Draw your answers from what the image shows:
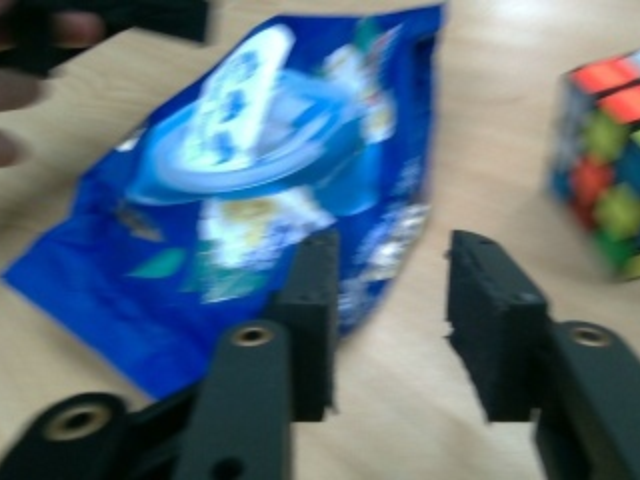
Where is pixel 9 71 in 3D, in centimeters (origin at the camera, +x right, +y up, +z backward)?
(-13.7, 7.5, -20.5)

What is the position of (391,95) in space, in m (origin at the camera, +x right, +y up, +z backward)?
(0.032, 0.066, -0.194)

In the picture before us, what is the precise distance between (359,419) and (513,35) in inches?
10.16

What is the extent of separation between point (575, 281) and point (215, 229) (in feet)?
0.453

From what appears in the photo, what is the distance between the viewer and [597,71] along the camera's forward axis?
0.140 metres

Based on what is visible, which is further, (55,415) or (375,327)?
(375,327)

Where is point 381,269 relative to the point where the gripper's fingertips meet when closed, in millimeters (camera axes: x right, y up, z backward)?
(6, -5, -63)

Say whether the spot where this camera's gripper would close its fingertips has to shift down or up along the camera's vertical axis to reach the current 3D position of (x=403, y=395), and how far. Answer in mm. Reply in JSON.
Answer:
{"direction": "down", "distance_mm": 46}

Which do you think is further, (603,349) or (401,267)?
(401,267)

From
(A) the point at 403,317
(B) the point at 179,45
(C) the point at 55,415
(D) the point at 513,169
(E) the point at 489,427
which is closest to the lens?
(C) the point at 55,415

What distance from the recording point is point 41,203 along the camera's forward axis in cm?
27.7

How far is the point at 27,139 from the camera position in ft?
1.103

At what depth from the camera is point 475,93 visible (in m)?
0.242

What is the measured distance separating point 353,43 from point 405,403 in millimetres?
173

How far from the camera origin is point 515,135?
21.2 cm

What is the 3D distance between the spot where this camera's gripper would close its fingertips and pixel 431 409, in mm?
59

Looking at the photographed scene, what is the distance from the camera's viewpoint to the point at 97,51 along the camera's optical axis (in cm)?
42.1

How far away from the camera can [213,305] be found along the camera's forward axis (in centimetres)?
15.9

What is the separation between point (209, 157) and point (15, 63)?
0.331 feet

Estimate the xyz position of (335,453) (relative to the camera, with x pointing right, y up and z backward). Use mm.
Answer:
(5, -68, -139)

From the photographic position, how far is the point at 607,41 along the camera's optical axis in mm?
244

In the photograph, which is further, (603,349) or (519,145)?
(519,145)

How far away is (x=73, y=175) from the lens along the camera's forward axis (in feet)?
0.947

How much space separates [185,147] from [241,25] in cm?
23.3

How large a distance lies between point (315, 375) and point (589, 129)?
12.8cm

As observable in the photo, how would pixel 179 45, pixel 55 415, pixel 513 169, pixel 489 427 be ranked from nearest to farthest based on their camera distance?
1. pixel 55 415
2. pixel 489 427
3. pixel 513 169
4. pixel 179 45

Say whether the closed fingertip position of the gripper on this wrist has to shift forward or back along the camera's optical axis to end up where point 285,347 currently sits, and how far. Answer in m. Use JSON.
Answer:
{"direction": "back", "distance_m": 0.044}
